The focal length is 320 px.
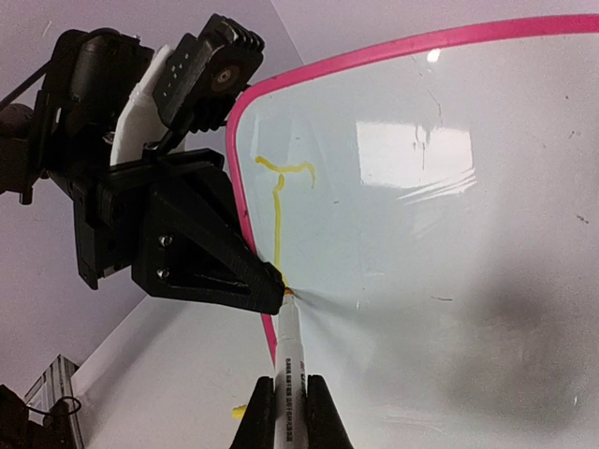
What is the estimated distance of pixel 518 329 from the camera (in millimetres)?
87

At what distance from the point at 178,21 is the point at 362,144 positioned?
20.35 inches

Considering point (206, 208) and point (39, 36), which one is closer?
point (206, 208)

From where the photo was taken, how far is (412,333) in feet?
0.37

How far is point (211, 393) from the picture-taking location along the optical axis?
331 mm

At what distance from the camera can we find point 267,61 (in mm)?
575

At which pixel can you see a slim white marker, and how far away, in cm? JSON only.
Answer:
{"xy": [285, 350], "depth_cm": 10.3}

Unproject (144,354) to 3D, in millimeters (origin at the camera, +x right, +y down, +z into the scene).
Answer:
(-221, 193, 424)

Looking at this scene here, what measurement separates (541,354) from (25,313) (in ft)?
2.11

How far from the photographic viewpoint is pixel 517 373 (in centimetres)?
9.1

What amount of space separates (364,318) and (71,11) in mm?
557

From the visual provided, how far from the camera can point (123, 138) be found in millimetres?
141

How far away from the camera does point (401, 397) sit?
0.12 metres

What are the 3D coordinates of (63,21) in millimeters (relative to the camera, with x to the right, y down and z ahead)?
(-347, -308, 334)

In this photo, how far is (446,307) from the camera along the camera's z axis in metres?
0.10

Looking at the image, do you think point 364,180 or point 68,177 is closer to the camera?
point 364,180

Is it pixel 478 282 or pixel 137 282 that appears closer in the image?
pixel 478 282

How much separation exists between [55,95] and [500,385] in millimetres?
273
